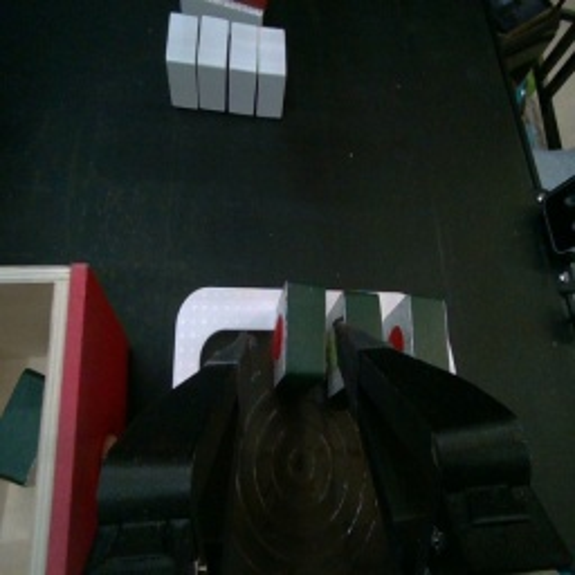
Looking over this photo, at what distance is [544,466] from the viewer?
257mm

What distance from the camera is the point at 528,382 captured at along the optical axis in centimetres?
27.3

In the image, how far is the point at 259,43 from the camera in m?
0.28

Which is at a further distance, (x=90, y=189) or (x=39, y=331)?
(x=90, y=189)

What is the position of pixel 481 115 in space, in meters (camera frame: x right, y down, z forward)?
(0.194, -0.132, 0.351)

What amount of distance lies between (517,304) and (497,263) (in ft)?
0.10

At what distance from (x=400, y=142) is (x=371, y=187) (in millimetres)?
52

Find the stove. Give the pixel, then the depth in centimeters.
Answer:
(207, 320), 21.0 centimeters

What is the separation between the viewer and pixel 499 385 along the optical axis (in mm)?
268

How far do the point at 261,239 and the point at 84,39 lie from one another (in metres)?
0.20

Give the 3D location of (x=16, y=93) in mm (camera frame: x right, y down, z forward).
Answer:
(-213, -116, 273)

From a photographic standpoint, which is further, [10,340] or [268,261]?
[268,261]

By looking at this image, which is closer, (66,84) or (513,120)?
(66,84)

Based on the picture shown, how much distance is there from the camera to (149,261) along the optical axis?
0.824 ft

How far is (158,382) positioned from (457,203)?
0.885 ft

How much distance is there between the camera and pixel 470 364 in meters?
0.27

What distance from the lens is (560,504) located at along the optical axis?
25.0 centimetres

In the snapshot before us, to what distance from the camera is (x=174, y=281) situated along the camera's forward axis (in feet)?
0.82
